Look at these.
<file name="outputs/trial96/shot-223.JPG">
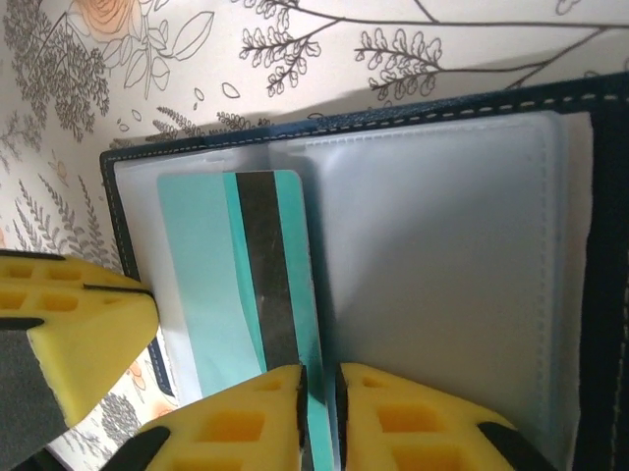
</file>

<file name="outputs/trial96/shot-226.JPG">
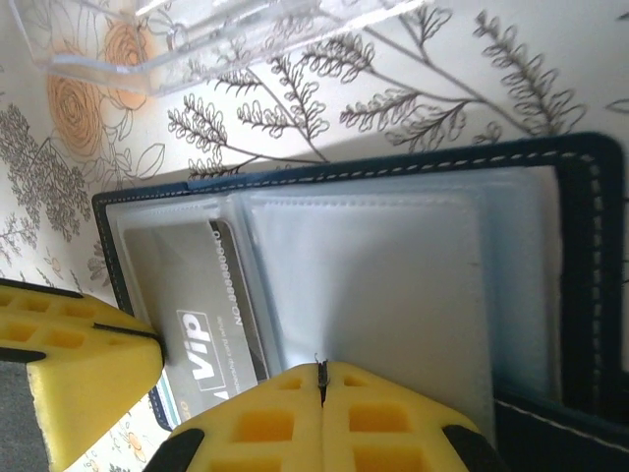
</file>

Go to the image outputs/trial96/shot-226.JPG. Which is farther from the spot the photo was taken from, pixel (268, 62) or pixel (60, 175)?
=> Pixel (60, 175).
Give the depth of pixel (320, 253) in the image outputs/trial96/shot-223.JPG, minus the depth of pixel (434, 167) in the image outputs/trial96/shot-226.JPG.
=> 0.9 in.
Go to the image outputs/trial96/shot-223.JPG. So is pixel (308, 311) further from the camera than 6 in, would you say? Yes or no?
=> No.
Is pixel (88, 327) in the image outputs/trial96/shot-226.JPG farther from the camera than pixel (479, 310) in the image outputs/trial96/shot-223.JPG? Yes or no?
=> Yes.
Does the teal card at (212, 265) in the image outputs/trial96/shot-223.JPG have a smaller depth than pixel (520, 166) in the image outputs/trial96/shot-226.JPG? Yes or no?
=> No.
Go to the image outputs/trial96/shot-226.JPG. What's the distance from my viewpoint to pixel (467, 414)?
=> 2.7 in.
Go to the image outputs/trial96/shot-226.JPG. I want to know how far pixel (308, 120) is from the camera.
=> 3.5 in.
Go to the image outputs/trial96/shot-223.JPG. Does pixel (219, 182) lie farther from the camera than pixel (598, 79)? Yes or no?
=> Yes.
